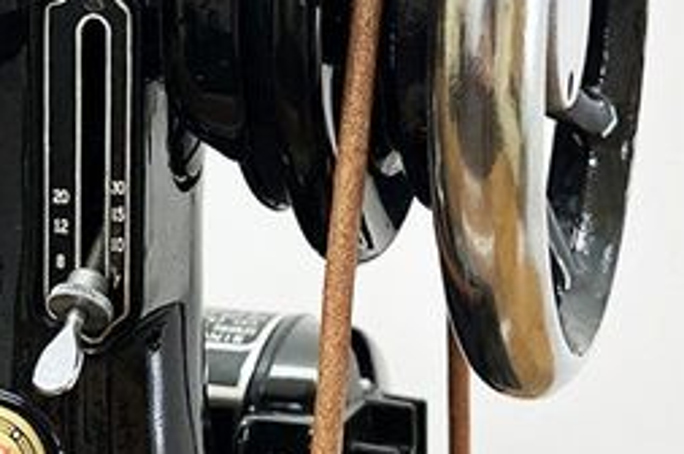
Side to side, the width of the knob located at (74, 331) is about 1.2 centimeters.
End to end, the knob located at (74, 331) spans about 2.7 centimeters.
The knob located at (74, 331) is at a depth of 58.1 centimeters.
